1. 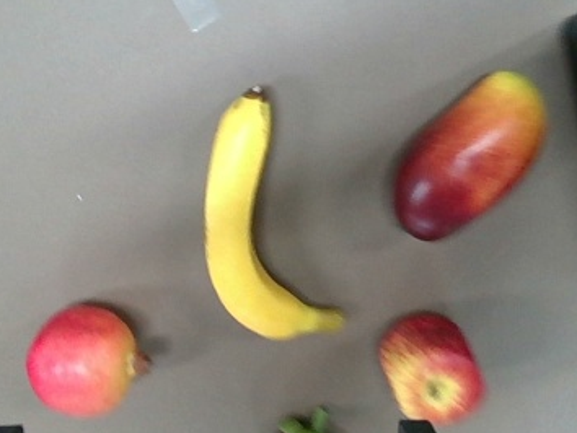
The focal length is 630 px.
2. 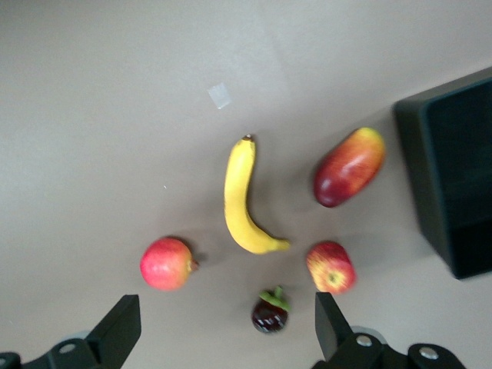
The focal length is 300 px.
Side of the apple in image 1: right.
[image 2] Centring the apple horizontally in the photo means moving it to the left.
